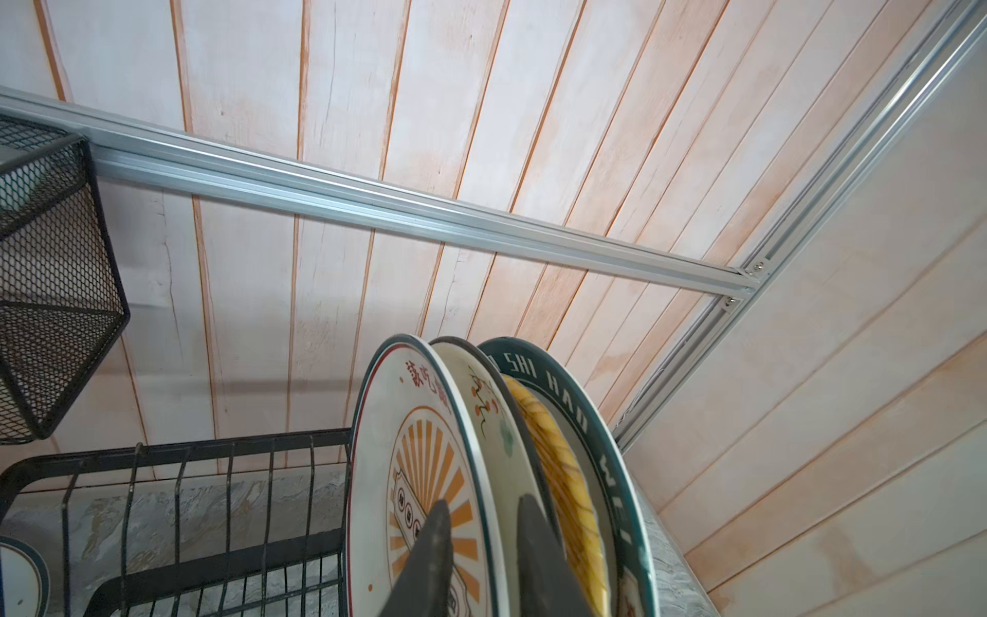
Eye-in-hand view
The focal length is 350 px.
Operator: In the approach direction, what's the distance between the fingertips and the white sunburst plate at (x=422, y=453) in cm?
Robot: 7.7 cm.
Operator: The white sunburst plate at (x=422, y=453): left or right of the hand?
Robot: Left.
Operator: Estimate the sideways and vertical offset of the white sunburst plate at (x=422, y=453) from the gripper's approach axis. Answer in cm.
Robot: Left: 3.1 cm / down: 5.8 cm.
